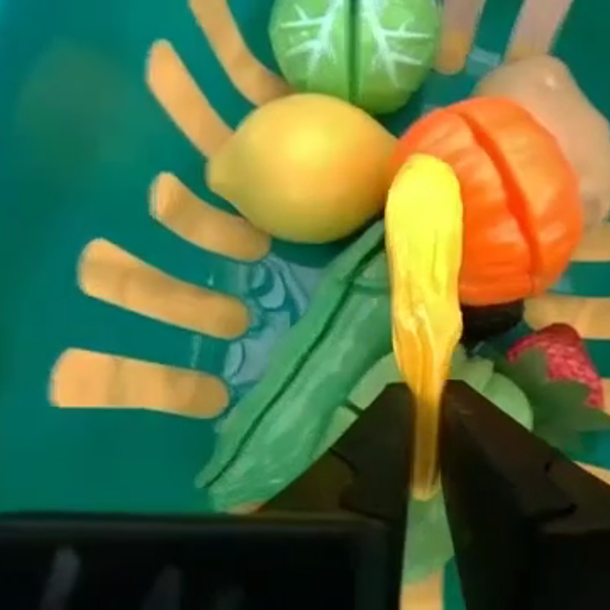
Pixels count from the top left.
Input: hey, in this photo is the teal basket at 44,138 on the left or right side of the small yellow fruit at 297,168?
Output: left
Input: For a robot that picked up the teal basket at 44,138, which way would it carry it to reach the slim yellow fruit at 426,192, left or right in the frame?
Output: right
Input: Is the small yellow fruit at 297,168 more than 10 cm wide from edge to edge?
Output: no
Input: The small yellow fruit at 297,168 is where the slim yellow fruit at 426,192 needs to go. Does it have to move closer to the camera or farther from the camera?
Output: farther
